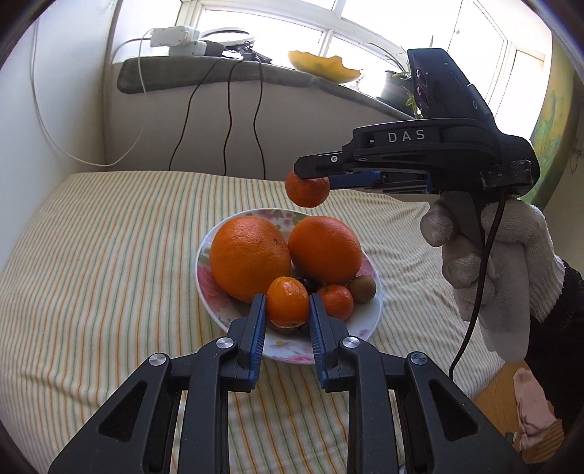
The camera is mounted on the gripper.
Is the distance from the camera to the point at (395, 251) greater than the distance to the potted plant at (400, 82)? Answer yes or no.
no
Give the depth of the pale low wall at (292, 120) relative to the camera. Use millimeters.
approx. 444 mm
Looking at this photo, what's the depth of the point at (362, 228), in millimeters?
approx. 344 mm
